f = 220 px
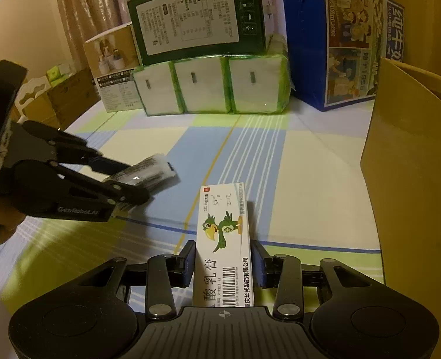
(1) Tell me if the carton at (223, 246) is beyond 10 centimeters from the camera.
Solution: Yep
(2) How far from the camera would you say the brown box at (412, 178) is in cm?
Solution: I'd estimate 10.5 centimeters.
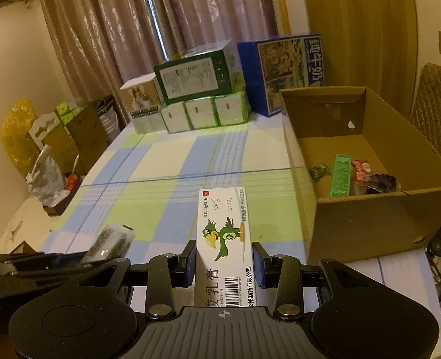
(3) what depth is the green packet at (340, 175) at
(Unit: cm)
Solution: 30.9 centimeters or so.
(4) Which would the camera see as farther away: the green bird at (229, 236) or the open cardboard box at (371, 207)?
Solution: The open cardboard box sits farther back.
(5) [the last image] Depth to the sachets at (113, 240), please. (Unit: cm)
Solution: Estimated at 19.3 centimeters.
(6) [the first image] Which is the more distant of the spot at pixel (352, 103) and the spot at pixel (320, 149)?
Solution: The spot at pixel (352, 103) lies farther out.
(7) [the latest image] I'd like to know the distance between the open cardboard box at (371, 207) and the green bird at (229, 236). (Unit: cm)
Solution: Estimated: 15.5 centimeters.
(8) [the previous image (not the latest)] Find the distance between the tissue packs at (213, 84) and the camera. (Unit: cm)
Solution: 31.7 centimeters from the camera.
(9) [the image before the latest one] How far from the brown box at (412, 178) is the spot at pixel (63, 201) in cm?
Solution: Around 23.8 centimeters.
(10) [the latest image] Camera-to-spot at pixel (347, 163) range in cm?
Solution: Estimated at 32.6 centimeters.
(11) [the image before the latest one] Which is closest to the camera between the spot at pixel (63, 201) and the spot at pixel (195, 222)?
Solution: The spot at pixel (63, 201) is closest.
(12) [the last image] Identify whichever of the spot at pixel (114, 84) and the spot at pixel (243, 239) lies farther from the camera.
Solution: That's the spot at pixel (114, 84).
